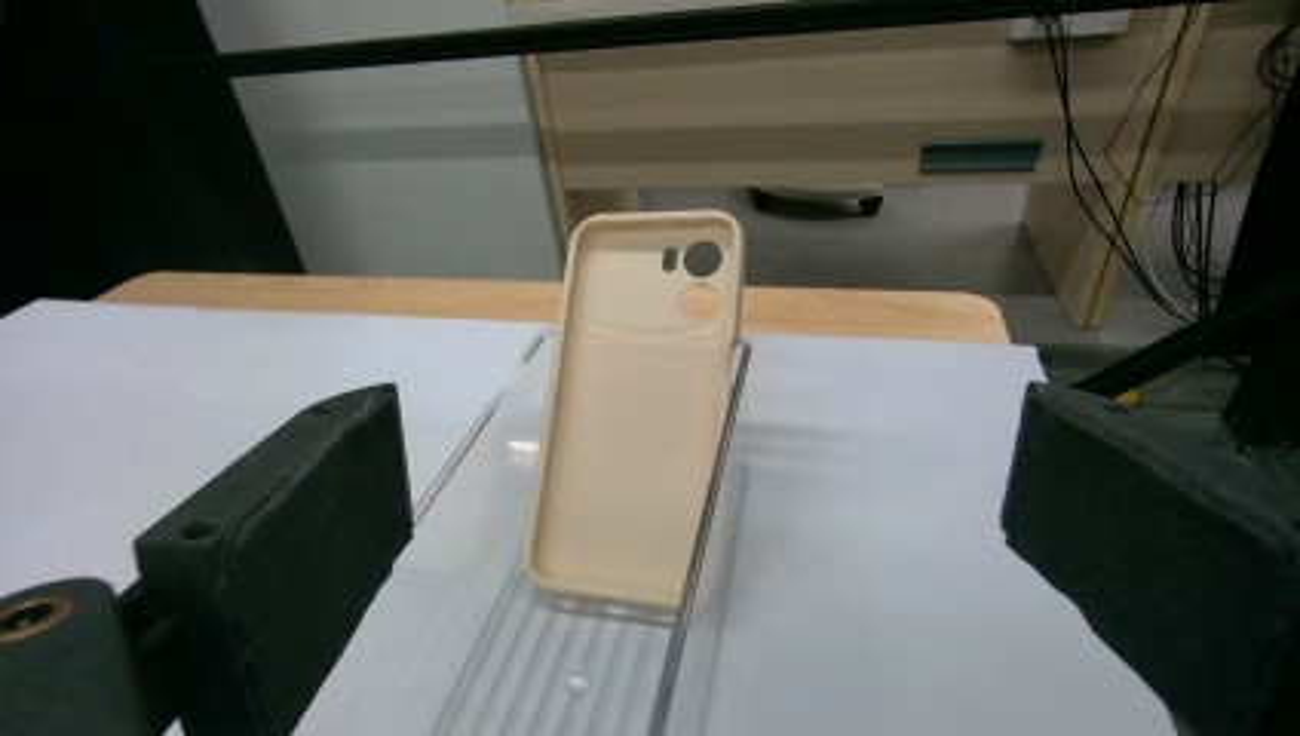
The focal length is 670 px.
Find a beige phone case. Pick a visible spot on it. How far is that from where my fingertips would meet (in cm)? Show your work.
Where the fingertips would meet: at (700, 405), depth ≈ 11.2 cm
Beige phone case: at (648, 314), depth ≈ 29.9 cm
Forward = object depth - fingertip depth = 29.9 - 11.2 = 18.7 cm
Right of the fingertips ≈ -0.9 cm
Down from the fingertips ≈ -3.0 cm
Straight-line distance = √(forward² + right² + down²) = √(18.7² + (-0.9)² + (-3.0)²) = 19.0 cm
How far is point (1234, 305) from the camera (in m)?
1.03
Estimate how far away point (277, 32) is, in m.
1.47
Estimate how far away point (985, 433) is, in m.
0.33
